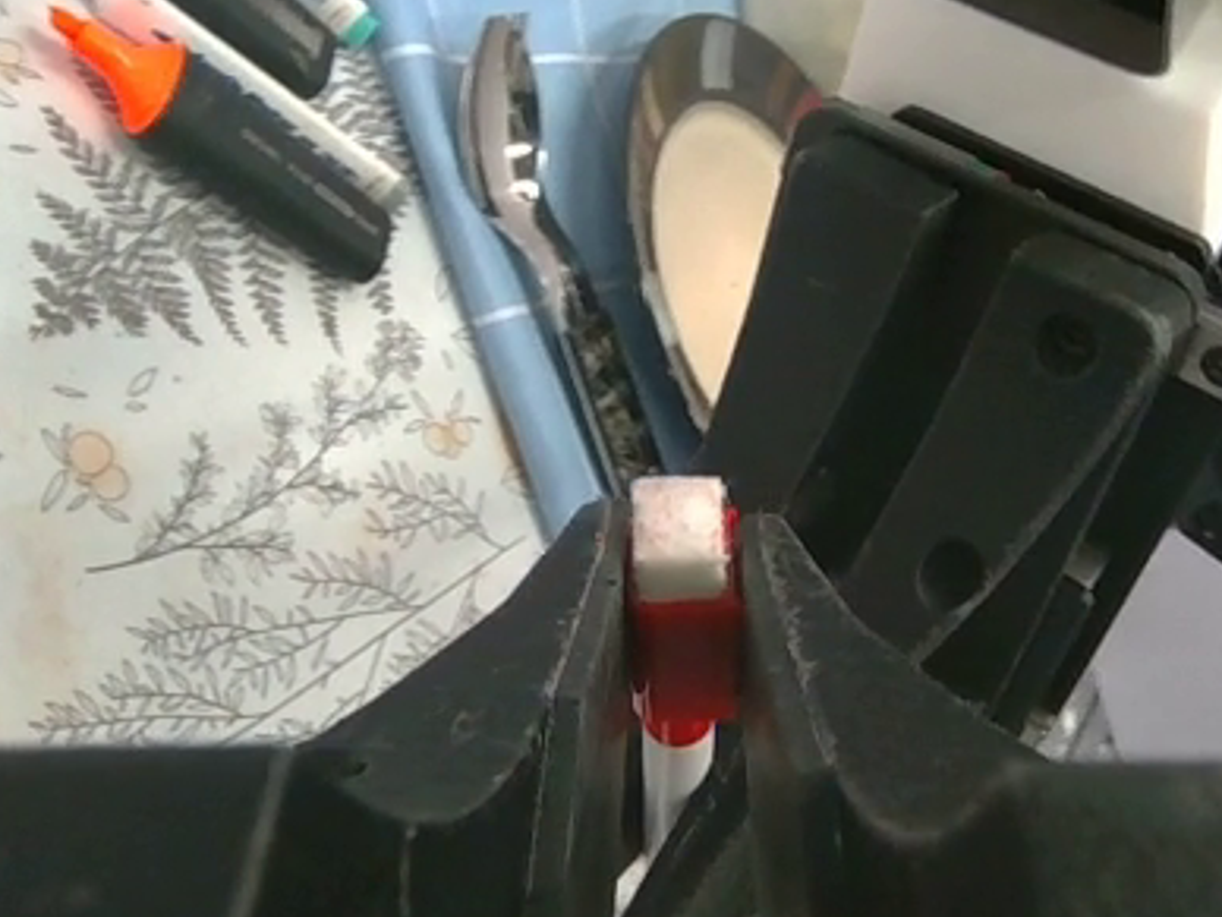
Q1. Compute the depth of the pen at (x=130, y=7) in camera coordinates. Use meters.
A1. 0.29

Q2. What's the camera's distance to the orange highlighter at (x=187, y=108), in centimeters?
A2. 29

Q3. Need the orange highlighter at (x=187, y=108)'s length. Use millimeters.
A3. 97

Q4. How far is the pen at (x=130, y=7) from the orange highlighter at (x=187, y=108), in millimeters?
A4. 29

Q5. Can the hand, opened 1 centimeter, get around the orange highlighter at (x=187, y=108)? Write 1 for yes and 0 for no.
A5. 0

